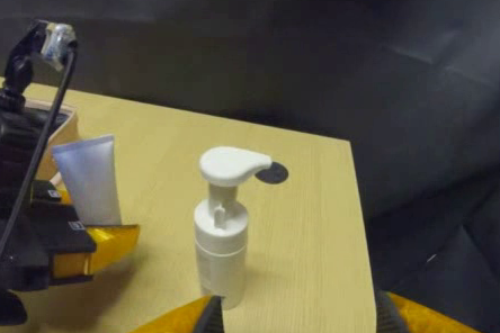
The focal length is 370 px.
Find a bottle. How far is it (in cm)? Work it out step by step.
Location: (223, 237)
Edge pixels: (192, 216), (247, 229)
Apparent size = √((247 - 192)² + (229 - 216)²) = 57 px
True size ≈ 4.6 cm
Distance from the camera = focal length × true size / apparent size = 370 × 4.6 / 57 = 29.9 cm
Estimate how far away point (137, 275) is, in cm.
37.3
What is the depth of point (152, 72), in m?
0.68
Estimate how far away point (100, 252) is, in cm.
26.2
